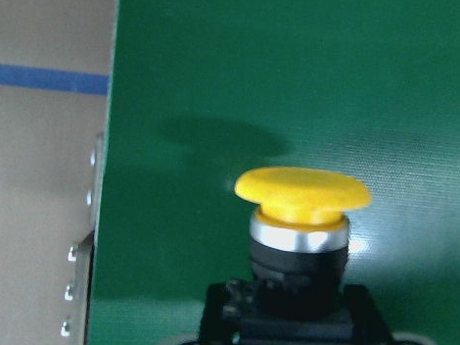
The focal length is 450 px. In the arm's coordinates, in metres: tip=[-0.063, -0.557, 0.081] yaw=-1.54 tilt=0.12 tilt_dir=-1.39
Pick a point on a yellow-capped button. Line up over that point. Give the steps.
Yellow-capped button: pixel (297, 197)
Going straight down, the gripper lands at: (292, 307)
Gap right in the picture ~ -0.003 m
Gap up in the picture ~ 0.044 m
Picture right, in the arm's axes = (cos(yaw), sin(yaw)) = (cos(-1.54), sin(-1.54)) = (0.031, -1.000)
Picture up, in the arm's axes = (-sin(yaw), cos(yaw)) = (1.000, 0.031)
Move = gap right * picture right + gap up * picture up = -0.003 * (0.031, -1.000) + 0.044 * (1.000, 0.031) = (0.044, 0.004) m
Target = tip + move = (-0.063, -0.557) + (0.044, 0.004) = (-0.019, -0.553) m
Distance to move = sqrt(0.044**2 + 0.004**2) = 0.044 m
Lined up already (within 0.02 m)? 0.044 >= 0.02, so no
